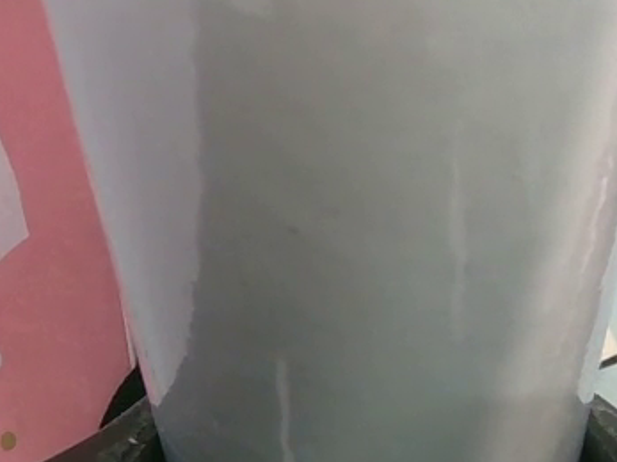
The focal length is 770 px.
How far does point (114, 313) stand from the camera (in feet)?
1.177

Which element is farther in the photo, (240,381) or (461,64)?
(240,381)

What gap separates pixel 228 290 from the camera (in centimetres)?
7.2

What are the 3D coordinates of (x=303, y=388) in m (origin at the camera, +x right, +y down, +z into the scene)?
(0.000, 0.016, 0.076)

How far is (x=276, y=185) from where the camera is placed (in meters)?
0.065

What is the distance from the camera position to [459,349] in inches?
2.86

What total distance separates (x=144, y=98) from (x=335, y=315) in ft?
0.082

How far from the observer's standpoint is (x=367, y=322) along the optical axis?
71 millimetres

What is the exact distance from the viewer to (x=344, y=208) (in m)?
0.065

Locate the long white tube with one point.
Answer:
[393,189]

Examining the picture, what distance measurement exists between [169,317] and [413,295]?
1.00 inches

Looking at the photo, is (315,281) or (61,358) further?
(61,358)

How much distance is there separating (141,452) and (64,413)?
0.268 meters

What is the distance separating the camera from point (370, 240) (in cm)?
6.6

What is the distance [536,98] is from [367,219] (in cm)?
1.7

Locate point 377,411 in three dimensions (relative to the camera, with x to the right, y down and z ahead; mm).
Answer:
(7, 18, 77)

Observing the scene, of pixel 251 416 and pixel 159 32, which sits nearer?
pixel 159 32

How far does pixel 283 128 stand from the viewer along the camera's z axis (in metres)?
0.062
